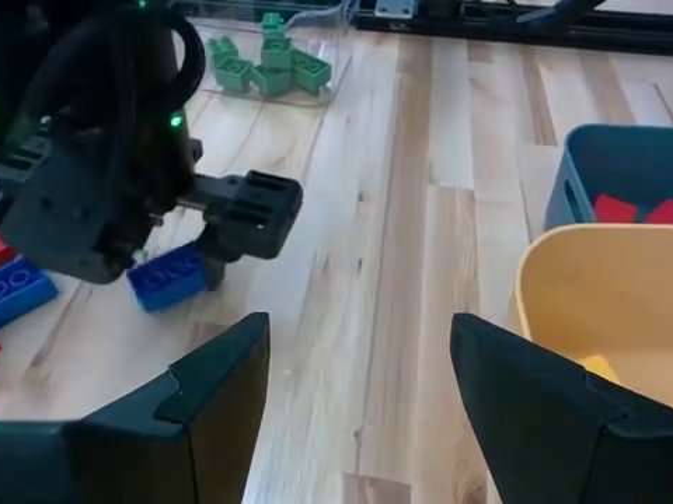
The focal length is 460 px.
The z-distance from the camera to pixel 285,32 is 47.5 centimeters.
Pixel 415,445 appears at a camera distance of 27.5 centimeters.
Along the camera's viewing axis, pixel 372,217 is 39.6 centimeters out.
